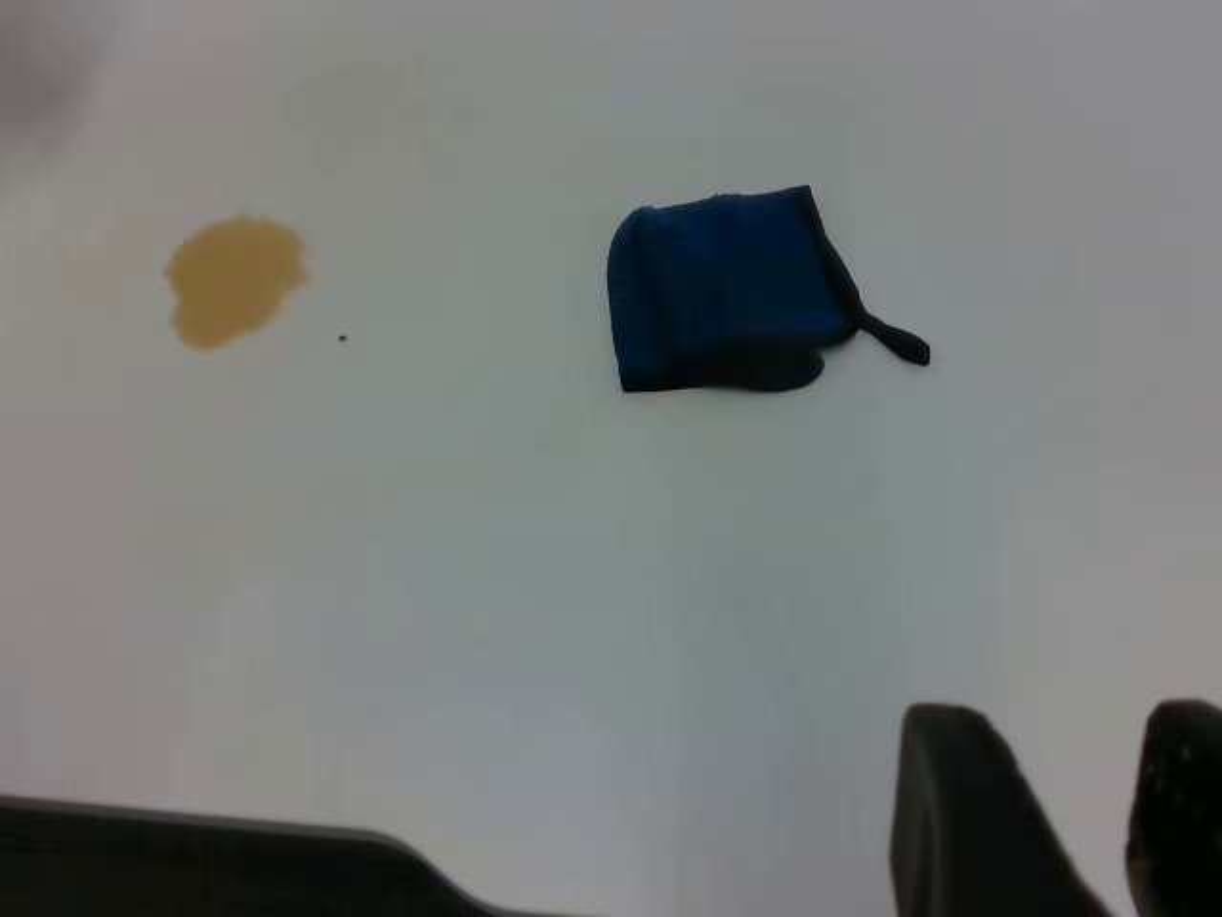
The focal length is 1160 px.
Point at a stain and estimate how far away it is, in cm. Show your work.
Position in the image: (231, 276)
Edges: (178, 302), (303, 244)
Size in pixels = sqrt((303 - 178)^2 + (302 - 244)^2) = 138 px
True size: about 7.2 cm
Distance from the camera = focal length * true size / size in pixels = 1160 * 7.2 / 138 = 60.5 cm
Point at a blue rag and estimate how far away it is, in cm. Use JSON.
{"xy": [732, 287], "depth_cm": 59.8}
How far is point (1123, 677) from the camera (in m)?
0.50
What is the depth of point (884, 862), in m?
0.46
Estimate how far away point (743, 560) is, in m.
0.53
